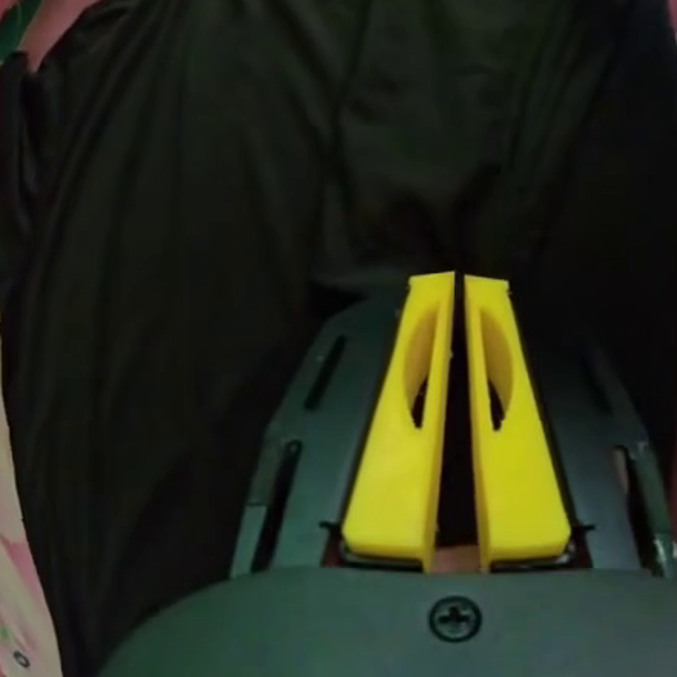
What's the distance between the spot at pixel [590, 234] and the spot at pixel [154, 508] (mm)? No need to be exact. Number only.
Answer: 250
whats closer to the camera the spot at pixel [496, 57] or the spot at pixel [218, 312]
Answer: spot at pixel [496, 57]
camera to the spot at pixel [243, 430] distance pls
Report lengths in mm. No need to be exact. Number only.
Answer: 197
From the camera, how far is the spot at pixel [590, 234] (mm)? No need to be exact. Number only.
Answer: 135
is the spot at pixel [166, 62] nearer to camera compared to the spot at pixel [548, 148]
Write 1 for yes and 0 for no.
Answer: 0
